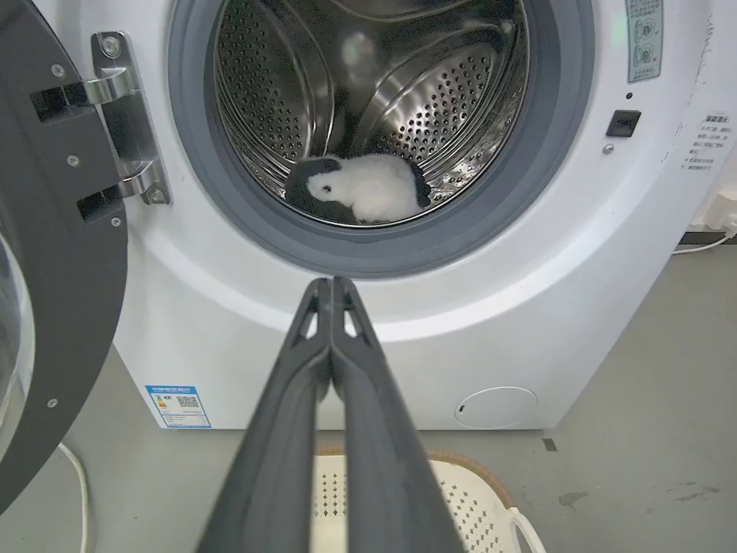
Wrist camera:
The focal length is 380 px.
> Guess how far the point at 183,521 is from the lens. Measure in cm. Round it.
Depth: 48cm.
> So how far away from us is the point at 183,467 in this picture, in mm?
That's 540mm.
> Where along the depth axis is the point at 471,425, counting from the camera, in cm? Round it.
Estimated at 58cm.
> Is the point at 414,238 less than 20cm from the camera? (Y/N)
N.
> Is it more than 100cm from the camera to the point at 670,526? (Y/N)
N.
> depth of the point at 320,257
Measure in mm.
Close to 402mm.
